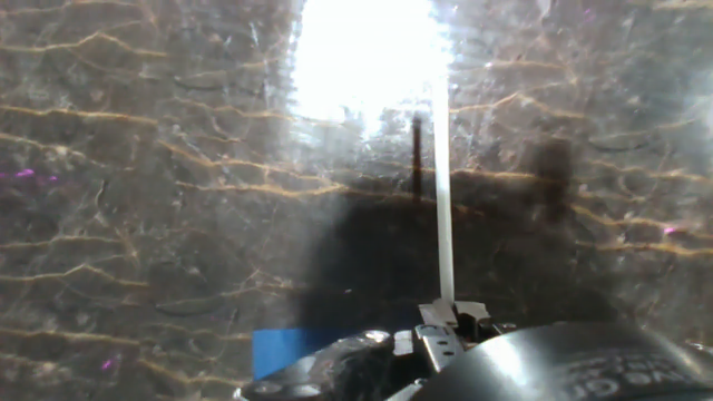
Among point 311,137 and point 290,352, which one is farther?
point 290,352

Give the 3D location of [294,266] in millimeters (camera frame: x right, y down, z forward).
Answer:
(-45, 41, 330)

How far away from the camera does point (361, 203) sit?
323mm

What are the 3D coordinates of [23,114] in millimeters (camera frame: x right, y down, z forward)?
(-213, -56, 317)

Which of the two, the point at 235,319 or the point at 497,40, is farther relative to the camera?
the point at 235,319

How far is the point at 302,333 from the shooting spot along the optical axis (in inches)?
13.26

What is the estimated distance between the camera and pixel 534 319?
0.334 metres

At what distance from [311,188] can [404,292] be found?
9.2 cm

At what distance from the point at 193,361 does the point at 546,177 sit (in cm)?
26.1

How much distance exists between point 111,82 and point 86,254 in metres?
0.112

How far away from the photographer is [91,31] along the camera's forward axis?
1.010 ft

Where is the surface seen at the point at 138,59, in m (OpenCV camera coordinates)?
(-0.138, -0.088, 0.310)

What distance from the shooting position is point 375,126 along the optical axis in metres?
0.315

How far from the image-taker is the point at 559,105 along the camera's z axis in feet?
1.018

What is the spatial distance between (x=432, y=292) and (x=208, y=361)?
15.7 centimetres

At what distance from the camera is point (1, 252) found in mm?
331

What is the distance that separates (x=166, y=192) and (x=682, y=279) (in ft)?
1.108

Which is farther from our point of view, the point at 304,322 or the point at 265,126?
the point at 304,322

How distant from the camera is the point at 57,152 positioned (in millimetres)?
321

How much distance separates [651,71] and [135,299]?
356mm

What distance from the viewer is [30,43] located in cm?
31.0
